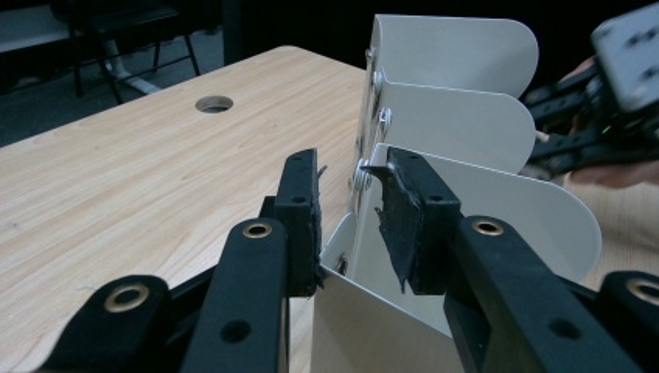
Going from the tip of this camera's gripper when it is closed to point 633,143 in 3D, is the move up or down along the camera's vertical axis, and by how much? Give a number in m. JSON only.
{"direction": "up", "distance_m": 0.029}

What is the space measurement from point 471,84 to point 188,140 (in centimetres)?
30.3

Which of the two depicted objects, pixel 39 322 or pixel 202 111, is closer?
pixel 39 322

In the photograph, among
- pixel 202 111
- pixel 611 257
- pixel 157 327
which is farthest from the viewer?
pixel 202 111

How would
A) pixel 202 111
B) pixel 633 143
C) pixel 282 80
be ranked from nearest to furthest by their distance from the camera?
pixel 633 143, pixel 202 111, pixel 282 80

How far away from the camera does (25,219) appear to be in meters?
0.286

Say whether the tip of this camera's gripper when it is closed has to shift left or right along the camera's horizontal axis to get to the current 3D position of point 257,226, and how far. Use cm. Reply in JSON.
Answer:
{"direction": "left", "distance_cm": 2.6}

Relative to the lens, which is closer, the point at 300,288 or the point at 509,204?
the point at 300,288

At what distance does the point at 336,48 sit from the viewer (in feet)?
4.121

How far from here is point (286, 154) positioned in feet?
1.258

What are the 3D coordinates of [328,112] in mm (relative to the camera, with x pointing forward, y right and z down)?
(461, -1, -101)

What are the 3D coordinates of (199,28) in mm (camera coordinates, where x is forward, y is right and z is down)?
(2377, -919, -1123)

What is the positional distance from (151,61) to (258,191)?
79.48 inches

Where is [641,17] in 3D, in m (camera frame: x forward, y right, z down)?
(0.178, 0.165, -0.090)

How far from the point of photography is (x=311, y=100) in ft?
1.588

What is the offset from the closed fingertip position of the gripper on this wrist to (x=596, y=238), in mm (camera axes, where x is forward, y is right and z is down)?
(23, 97, 19)

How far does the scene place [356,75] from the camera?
560mm

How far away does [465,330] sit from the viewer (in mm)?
68

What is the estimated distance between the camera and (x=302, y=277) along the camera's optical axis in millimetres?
85

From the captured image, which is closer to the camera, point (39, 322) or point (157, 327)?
point (157, 327)

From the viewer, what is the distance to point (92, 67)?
189.4 centimetres

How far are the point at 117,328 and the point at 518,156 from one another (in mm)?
212

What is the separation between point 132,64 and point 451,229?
2279mm

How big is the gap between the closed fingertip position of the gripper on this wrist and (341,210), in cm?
21.4

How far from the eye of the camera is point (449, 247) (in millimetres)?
81

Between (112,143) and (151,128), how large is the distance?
0.047m

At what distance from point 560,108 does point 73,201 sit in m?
0.411
